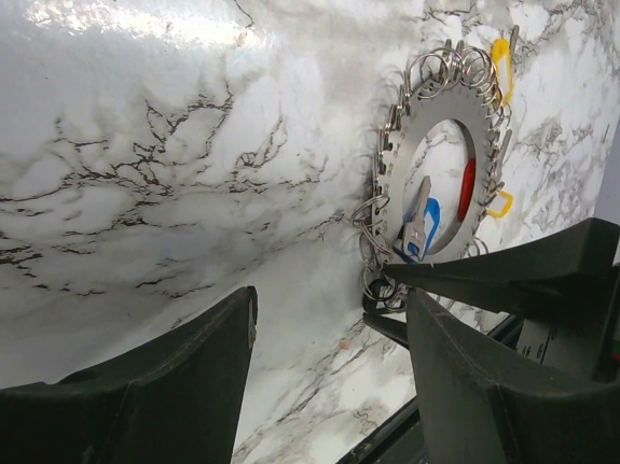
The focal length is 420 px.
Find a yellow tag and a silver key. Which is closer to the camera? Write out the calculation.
Yellow tag: at (501, 59), depth ~ 28.9 cm
Silver key: at (413, 232), depth ~ 25.1 cm
Depths: 25.1 < 28.9
Closer: silver key
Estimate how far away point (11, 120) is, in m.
0.103
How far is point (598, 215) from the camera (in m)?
0.748
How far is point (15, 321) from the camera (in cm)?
11.6
